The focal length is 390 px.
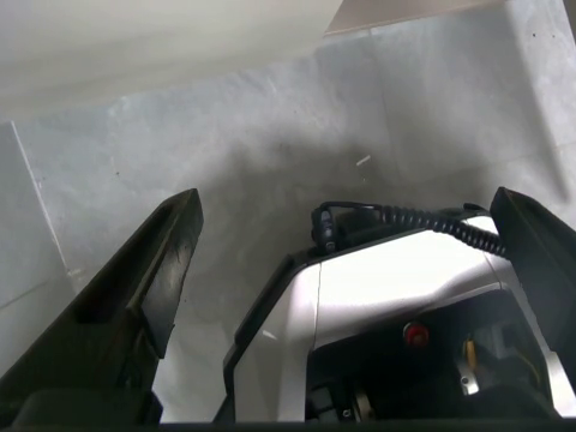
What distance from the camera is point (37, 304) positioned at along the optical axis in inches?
22.42

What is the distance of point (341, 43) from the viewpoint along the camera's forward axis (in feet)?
2.079

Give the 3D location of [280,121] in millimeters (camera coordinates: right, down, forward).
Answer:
(-12, -155, 645)

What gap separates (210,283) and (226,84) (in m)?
0.330

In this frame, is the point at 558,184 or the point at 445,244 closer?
the point at 445,244

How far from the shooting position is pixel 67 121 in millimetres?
615

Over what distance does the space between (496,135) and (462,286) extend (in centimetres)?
36.3

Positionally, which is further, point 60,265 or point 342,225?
point 60,265

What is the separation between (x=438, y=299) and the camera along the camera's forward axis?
1.489ft

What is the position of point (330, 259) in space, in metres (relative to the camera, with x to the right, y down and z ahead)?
(0.047, 0.048, 0.428)

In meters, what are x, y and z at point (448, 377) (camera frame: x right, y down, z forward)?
(0.202, 0.203, 0.473)

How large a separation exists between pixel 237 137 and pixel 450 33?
1.322 ft

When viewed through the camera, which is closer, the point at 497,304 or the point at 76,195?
the point at 497,304

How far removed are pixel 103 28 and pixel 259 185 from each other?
0.414 m

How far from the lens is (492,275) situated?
0.453m

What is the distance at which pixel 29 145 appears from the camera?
0.614m

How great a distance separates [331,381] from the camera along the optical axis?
46.3cm

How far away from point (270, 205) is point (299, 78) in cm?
21.4

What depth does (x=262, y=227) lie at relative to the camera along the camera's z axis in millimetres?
674

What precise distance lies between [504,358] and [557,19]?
59.8 cm

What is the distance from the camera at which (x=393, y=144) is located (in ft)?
2.186
